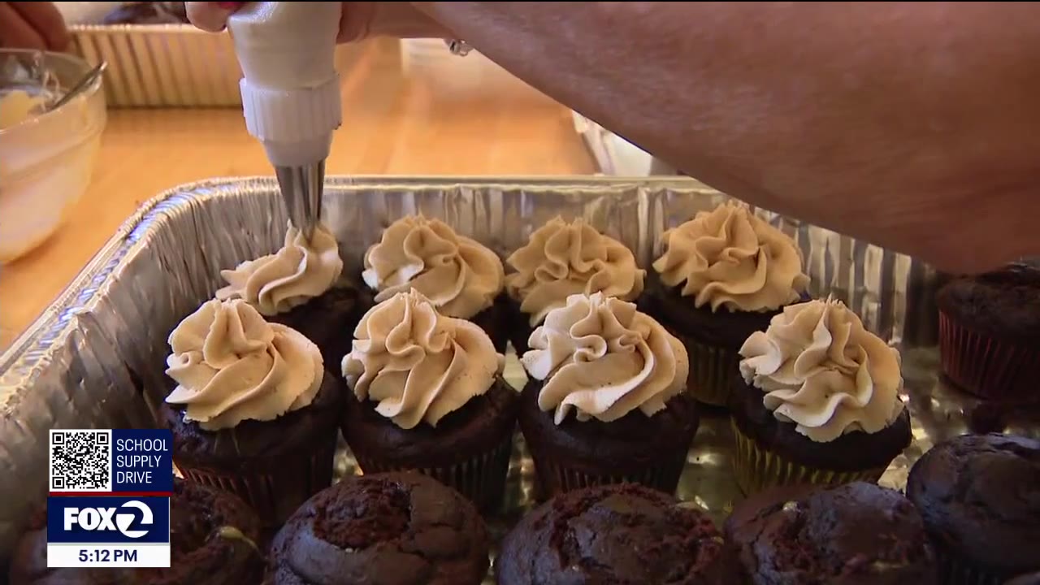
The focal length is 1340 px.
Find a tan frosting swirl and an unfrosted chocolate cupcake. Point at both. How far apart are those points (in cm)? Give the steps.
Tan frosting swirl: pixel (824, 372), depth ≈ 49.3 cm
Unfrosted chocolate cupcake: pixel (613, 543), depth ≈ 41.4 cm
Gap in the image plane ≈ 9.6 cm
Depth gap = 49.3 - 41.4 = 7.9 cm
Distance = √(gap in the image plane² + depth gap²) = √(9.6² + 7.9²) = 12.4 cm
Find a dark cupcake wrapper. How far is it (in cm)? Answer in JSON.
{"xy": [460, 474], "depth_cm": 49.6}
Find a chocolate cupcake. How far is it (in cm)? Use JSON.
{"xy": [192, 547], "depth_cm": 42.6}
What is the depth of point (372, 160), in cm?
66.3
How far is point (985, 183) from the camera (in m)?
0.363
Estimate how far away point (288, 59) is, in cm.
36.8
